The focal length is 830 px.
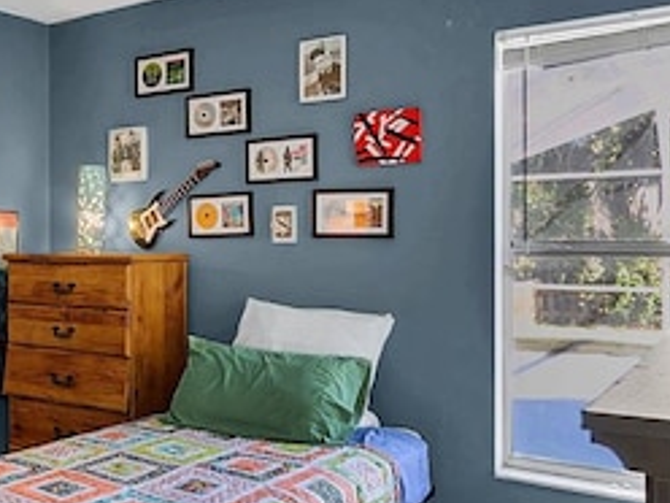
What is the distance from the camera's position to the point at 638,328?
338 cm

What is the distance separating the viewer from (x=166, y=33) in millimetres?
4174

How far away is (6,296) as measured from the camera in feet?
13.6

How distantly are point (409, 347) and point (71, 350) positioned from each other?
1500mm

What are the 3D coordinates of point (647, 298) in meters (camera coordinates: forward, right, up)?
(3.36, 1.08, -0.17)

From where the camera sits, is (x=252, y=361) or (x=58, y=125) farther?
(x=58, y=125)

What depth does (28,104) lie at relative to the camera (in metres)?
4.36

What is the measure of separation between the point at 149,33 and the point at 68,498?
2653 mm

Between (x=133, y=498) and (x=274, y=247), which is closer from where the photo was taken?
(x=133, y=498)

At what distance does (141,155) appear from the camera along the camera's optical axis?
4.24m

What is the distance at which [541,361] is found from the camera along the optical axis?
3517 mm

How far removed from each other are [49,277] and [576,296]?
7.41 ft

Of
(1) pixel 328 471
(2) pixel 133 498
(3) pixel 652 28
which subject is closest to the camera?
(2) pixel 133 498

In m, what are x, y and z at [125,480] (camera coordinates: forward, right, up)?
(2.56, -0.66, -0.73)

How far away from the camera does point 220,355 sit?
3.47m

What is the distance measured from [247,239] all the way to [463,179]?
1.04 meters

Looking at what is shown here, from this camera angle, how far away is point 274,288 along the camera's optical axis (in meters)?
3.91

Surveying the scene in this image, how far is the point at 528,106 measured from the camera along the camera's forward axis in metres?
3.52

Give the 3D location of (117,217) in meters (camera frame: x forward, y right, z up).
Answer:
(4.32, -1.16, 0.18)

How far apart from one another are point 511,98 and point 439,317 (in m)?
0.91

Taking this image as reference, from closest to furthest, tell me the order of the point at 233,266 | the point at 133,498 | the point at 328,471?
the point at 133,498, the point at 328,471, the point at 233,266

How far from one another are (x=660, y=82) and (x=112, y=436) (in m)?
2.39

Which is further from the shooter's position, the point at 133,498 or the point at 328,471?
the point at 328,471
